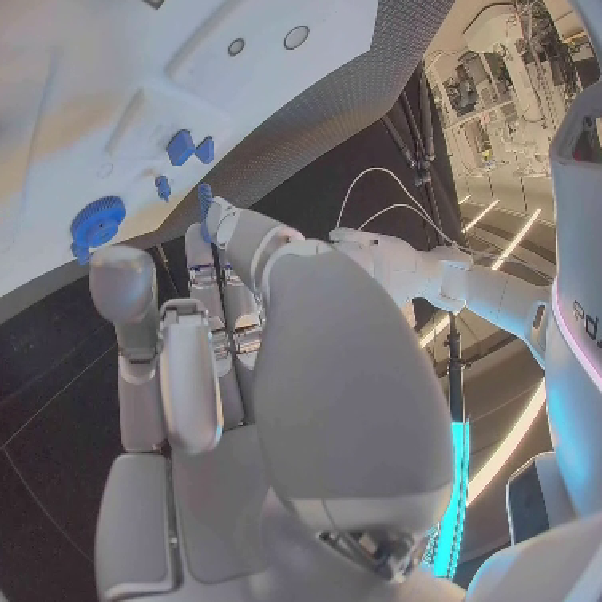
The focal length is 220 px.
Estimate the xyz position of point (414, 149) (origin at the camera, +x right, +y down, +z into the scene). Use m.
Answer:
(0.373, -0.386, 0.577)

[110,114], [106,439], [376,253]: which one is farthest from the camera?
[106,439]

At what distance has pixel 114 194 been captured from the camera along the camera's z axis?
151mm

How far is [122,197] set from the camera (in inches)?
6.56

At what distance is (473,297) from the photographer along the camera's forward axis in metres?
0.392

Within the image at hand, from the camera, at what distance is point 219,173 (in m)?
0.304

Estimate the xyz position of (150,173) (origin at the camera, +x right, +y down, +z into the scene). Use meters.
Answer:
(-0.153, -0.105, 0.172)

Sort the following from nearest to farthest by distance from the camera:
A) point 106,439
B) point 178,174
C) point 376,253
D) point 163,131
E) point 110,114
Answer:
1. point 110,114
2. point 163,131
3. point 178,174
4. point 376,253
5. point 106,439

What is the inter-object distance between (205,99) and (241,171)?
0.245 metres

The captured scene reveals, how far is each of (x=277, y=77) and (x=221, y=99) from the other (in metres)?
0.057

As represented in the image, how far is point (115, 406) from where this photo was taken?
55.1 cm

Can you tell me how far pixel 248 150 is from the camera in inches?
11.58

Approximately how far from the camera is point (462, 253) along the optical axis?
1.368 ft

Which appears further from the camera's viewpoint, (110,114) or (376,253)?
(376,253)

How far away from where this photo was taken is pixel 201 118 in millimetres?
150

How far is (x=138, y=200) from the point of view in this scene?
196 mm

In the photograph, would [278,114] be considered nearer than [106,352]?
Yes

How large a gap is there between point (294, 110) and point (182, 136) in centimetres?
17.5

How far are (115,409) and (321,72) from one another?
0.925m

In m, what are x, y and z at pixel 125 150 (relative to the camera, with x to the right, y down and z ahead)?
(-0.137, -0.095, 0.117)

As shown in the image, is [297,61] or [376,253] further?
[376,253]

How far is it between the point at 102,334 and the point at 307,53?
0.875 meters

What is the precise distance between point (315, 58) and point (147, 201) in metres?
0.236
